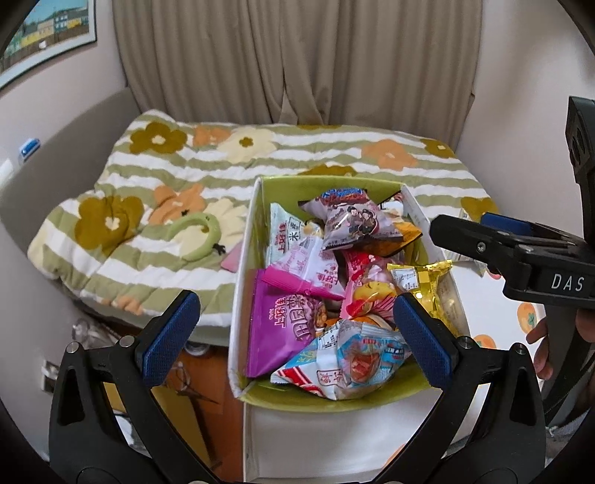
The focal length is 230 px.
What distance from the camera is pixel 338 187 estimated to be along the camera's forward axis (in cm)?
36.6

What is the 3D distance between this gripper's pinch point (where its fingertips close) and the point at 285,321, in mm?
121

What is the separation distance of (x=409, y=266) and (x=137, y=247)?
749 millimetres

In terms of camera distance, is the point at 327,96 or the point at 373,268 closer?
the point at 373,268

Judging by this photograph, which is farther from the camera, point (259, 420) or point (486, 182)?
point (486, 182)

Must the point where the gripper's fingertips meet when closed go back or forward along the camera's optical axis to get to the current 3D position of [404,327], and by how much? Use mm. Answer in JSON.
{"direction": "back", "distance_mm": 38}

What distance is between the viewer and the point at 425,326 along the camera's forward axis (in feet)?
0.254

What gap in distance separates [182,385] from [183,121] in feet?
4.845

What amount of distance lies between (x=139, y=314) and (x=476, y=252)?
2.303 feet

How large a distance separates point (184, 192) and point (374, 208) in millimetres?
738

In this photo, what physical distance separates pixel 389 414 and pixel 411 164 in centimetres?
102.4

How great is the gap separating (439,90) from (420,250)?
1.352 meters

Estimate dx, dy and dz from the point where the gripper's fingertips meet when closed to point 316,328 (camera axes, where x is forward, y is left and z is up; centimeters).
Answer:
(11.0, -2.2, -7.7)

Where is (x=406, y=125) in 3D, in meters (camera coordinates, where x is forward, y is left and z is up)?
(1.271, -0.718, 0.677)

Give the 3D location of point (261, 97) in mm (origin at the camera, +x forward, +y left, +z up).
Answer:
(1159, 200, 754)

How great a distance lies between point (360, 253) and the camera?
30.2 centimetres

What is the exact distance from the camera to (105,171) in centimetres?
72.7

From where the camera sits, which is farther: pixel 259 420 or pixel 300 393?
pixel 259 420

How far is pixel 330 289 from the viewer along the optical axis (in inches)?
10.17

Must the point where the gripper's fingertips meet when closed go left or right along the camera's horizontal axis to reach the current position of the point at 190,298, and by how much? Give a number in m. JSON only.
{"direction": "left", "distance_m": 0.051}

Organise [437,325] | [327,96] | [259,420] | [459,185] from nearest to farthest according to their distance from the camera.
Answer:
[437,325], [259,420], [459,185], [327,96]

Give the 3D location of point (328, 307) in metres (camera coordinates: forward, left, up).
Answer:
(0.272, -0.039, -0.097)

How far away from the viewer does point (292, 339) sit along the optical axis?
219 millimetres

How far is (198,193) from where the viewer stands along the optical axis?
31.27 inches

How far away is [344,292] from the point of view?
0.266 metres

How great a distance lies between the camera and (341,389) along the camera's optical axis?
16.5cm

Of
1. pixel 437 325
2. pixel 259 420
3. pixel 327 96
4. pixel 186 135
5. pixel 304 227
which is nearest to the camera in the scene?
pixel 437 325
